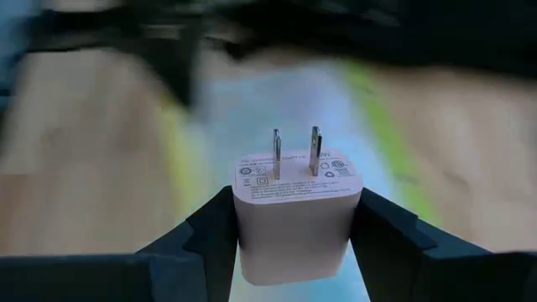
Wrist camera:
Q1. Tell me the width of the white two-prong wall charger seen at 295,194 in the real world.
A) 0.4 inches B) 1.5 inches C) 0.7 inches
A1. B

